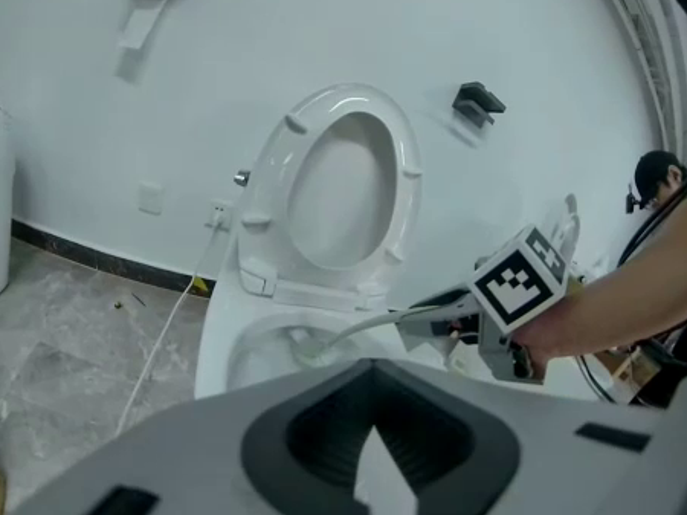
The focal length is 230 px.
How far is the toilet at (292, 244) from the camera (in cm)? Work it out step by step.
True size ≈ 34.9 cm
Opposite edges: (232, 227), (395, 274)
Size in the image = √((395 - 232)² + (274 - 227)²) = 170 px
Depth = focal length · true size / size in the image = 230 · 34.9 / 170 = 47.2 cm
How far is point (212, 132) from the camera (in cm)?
57.6
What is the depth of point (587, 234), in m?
1.553
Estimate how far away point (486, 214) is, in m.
1.060
